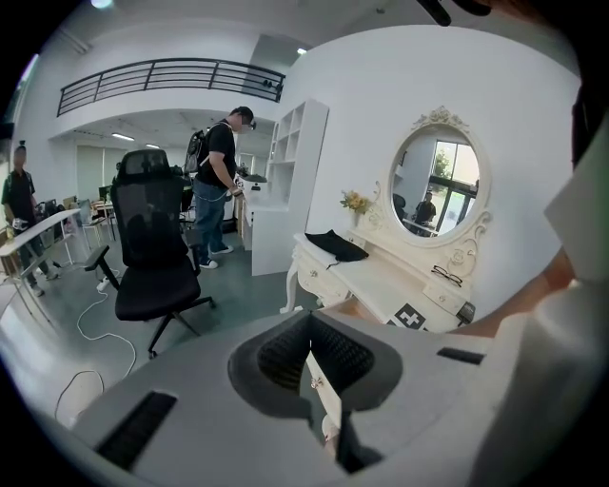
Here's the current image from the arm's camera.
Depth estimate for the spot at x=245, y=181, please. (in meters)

2.237 meters

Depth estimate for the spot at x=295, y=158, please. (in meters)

1.239 meters

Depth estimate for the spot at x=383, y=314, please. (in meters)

0.377 meters

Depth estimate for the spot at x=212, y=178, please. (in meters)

1.141 meters

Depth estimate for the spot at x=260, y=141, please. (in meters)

3.755 meters

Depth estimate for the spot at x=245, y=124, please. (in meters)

1.147 meters

